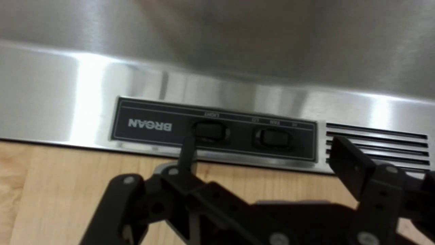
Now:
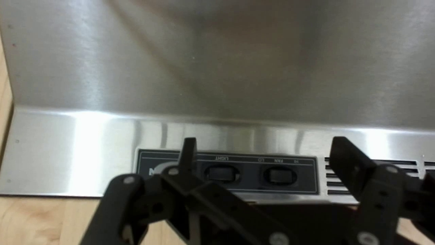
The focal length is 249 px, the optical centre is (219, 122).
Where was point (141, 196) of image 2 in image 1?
on the gripper
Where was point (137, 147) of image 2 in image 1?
[117, 95]
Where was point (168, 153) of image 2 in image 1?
[151, 104]
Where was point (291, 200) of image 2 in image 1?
[286, 166]
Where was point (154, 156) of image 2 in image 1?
[135, 106]
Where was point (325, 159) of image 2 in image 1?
[327, 125]
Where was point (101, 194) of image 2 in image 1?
[75, 144]
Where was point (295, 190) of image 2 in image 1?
[290, 155]
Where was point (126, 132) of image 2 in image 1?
[105, 77]
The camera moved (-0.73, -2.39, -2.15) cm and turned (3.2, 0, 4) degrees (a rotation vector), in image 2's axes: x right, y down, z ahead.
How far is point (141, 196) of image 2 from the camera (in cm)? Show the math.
In image 1: it moves with the camera, so can't triangulate
Depth ≈ 10.3 cm
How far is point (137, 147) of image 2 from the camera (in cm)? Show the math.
In image 1: (117, 95)
Lens distortion: small
Without the rotation = (117, 95) rotated by (-3.2, 0, -4) degrees = (116, 116)
Parallax in y = 116 - 147 = -31 px
Pixels from centre = 116 - 122 = -6 px
Depth = (focal length × move down - pixels from centre × move ahead) / parallax = (249 × (-2.39) - (-6) × (-2.15)) / (-31) = (-595.11 - 12.9) / (-31) = -608.01 / (-31) = 19.6 cm
